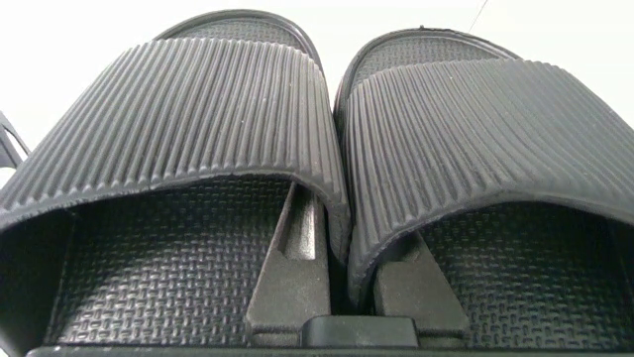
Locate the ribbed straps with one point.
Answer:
(198, 109)

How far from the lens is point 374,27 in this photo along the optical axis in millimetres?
347

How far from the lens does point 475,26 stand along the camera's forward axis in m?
0.350

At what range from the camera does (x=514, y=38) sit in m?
0.343

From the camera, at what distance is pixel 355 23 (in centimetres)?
34.6

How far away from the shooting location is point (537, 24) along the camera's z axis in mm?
331
